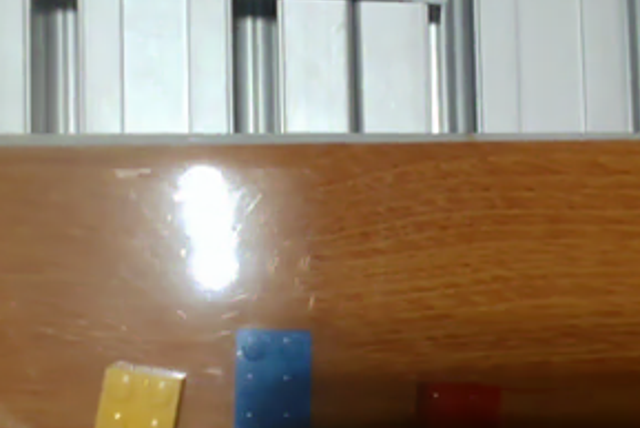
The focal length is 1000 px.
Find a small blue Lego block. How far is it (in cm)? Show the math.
Pixel: (271, 351)
Endpoints: (235, 412), (311, 412)
Size in pixels = 311 - 235 = 76 px
True size ≈ 1.6 cm
Distance = focal length · true size / size in pixels = 1000 · 1.6 / 76 = 21.1 cm
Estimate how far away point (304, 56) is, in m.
0.23
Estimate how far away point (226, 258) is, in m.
0.22
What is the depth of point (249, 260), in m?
0.22
